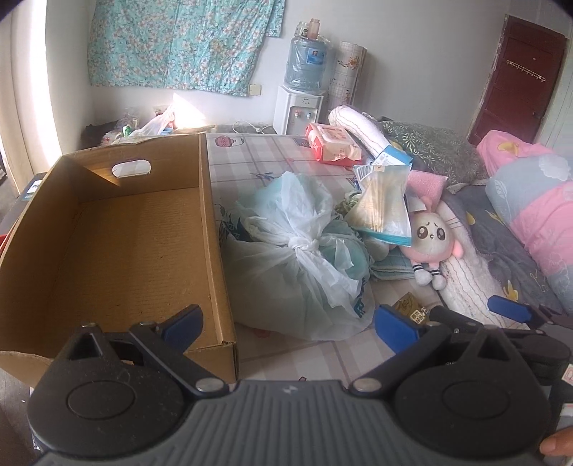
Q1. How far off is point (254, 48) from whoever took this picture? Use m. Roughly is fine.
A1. Roughly 1.48 m from the viewpoint.

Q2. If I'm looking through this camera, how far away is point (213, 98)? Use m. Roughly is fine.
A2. Point (213, 98) sits about 1.69 m away.

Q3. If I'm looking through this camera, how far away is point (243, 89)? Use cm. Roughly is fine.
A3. Somewhere near 169 cm.

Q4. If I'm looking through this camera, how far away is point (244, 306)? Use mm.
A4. The depth is 300 mm.

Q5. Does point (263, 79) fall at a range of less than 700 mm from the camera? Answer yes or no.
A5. no

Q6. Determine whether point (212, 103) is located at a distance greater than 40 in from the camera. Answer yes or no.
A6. yes

